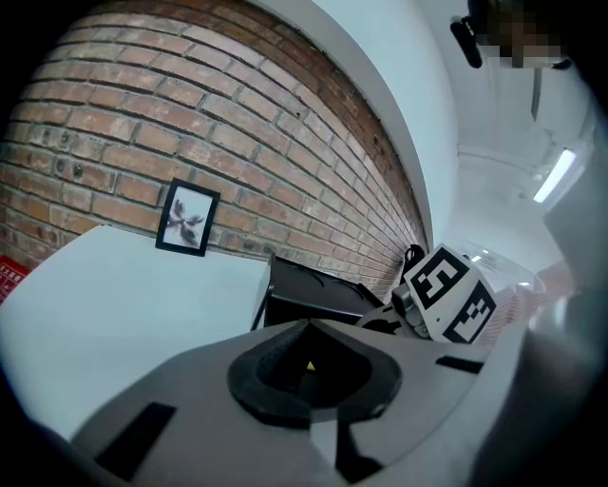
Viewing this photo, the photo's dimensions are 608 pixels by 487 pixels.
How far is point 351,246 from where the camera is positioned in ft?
2.220

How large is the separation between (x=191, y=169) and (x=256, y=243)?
0.249 m

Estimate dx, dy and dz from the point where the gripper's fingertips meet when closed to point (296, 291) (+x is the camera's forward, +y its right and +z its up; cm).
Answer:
(9.2, -2.0, -1.3)

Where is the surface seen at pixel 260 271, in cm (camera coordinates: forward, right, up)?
(38.6, -12.5, -7.2)

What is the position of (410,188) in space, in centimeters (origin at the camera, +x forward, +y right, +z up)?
(82.8, 73.3, 39.7)

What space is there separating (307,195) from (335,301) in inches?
13.13

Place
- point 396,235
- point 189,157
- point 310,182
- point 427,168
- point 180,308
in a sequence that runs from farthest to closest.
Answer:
1. point 396,235
2. point 427,168
3. point 310,182
4. point 189,157
5. point 180,308

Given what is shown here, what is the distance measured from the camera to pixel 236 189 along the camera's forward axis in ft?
1.047

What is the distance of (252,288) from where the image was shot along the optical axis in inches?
12.07

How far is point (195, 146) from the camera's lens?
0.753 feet

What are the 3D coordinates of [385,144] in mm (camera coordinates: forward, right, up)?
(545, 379, 483)

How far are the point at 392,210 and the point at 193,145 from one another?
3.177 ft

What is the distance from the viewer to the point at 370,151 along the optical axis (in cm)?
51.2

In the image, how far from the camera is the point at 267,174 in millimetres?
347

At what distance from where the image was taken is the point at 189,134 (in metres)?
0.211

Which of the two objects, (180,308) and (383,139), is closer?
(180,308)

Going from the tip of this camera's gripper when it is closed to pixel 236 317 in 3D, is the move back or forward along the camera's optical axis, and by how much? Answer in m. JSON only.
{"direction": "forward", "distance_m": 0.109}

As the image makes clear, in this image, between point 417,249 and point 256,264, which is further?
point 417,249

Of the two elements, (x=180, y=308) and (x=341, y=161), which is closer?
(x=180, y=308)

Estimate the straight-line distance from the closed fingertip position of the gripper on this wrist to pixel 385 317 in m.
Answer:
0.114

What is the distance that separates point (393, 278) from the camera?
1335 mm

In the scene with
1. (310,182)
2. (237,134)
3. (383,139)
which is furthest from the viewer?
(383,139)

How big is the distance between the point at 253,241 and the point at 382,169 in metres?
0.666

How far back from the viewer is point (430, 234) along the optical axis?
1348mm

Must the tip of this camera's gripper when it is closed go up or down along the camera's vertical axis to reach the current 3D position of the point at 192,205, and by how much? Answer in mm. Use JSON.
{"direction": "up", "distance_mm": 140}

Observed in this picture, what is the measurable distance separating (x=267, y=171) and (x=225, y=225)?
0.177 m

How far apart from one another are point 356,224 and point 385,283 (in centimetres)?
90.5
